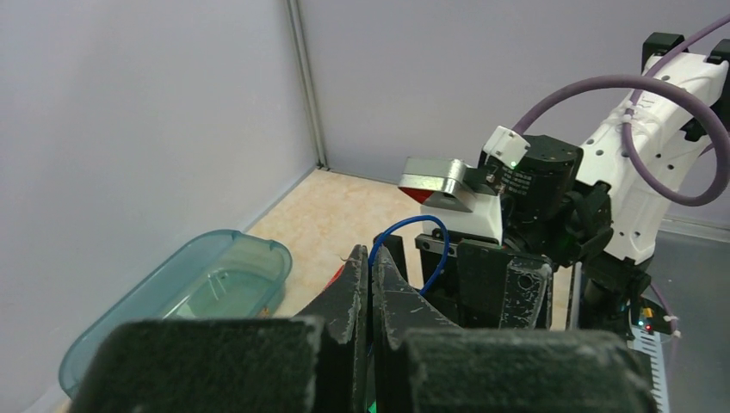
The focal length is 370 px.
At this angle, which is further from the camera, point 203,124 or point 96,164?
point 203,124

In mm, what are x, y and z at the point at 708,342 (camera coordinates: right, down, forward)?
(527, 212, 575)

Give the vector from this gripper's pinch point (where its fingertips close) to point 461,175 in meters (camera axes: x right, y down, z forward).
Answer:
(0.056, -0.038, 0.079)

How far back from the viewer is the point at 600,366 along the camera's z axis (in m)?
0.03

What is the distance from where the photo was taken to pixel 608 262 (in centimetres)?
54.2

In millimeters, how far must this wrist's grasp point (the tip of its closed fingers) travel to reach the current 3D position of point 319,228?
750

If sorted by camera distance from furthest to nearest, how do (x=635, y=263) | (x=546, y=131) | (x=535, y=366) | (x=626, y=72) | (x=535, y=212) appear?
1. (x=546, y=131)
2. (x=626, y=72)
3. (x=635, y=263)
4. (x=535, y=212)
5. (x=535, y=366)

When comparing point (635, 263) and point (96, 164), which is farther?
point (96, 164)

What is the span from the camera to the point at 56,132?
537 mm

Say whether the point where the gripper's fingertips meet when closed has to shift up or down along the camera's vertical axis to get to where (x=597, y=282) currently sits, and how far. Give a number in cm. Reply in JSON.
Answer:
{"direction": "down", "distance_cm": 10.0}

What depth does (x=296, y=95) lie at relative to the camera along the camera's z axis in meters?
1.01

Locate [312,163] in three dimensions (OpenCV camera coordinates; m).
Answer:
(-0.180, -0.133, 1.139)

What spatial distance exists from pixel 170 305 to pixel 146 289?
0.197ft

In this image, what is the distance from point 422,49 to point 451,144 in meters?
0.24

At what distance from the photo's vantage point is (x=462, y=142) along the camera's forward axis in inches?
36.31

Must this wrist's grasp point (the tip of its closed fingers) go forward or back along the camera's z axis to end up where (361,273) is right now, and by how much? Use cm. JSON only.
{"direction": "back", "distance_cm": 3.6}

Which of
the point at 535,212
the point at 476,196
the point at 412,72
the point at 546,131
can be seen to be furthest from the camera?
the point at 412,72

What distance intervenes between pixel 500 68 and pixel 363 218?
45.0 cm

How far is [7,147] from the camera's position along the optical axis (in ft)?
1.62

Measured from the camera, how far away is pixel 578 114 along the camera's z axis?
76.6 centimetres

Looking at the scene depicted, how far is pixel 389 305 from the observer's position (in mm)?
86

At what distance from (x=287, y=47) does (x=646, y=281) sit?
35.07 inches

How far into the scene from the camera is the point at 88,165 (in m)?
0.59

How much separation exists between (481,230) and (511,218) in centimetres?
6.2

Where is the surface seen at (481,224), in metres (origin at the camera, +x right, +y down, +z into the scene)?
(0.072, 0.012, 0.243)

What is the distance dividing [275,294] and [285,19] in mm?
663
